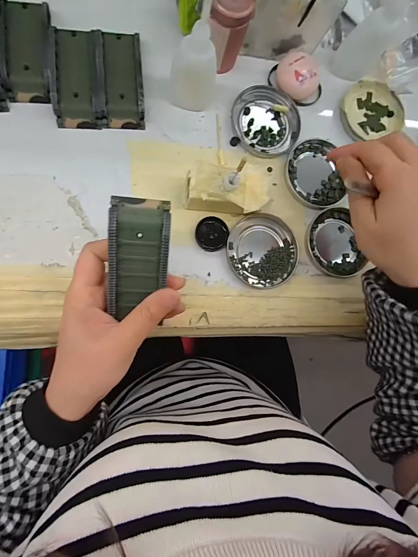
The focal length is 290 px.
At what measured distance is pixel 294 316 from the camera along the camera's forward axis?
320 mm

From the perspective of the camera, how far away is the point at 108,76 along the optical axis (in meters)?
0.288

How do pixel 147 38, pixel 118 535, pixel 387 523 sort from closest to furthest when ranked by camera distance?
1. pixel 118 535
2. pixel 387 523
3. pixel 147 38

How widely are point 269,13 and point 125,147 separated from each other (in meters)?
0.197

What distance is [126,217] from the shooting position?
0.198m

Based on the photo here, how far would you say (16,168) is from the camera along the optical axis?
275 millimetres

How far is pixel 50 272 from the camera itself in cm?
26.8

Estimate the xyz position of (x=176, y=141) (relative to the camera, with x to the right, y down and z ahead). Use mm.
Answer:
(-35, -146, 311)

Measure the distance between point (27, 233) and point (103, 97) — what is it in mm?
153

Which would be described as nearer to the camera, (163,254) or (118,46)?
(163,254)

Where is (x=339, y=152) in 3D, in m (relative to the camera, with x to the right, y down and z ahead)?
(0.115, -0.111, 0.264)

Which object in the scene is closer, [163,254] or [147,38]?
[163,254]

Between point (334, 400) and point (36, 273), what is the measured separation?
1.157 metres

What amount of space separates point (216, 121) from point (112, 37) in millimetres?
131

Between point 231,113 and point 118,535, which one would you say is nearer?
point 118,535

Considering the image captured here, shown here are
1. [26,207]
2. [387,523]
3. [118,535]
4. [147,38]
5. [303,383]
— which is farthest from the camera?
[303,383]

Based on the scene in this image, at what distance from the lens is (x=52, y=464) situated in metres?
0.201

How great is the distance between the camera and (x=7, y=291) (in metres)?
0.252

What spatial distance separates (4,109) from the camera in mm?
277

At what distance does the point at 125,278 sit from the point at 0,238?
5.82 inches

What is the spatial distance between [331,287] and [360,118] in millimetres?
214

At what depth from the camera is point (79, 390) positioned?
0.661ft

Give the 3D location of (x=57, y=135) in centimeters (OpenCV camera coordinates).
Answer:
(-15.2, -14.3, 28.5)
